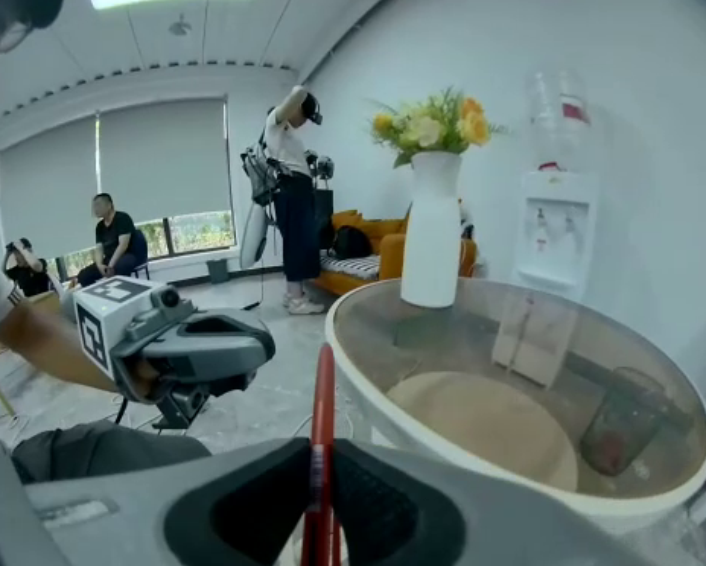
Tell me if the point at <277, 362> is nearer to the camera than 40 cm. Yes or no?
No
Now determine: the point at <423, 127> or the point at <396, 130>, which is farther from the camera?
The point at <396, 130>
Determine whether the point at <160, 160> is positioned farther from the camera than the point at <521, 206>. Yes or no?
Yes
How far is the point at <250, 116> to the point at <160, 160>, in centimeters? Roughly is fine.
134 cm
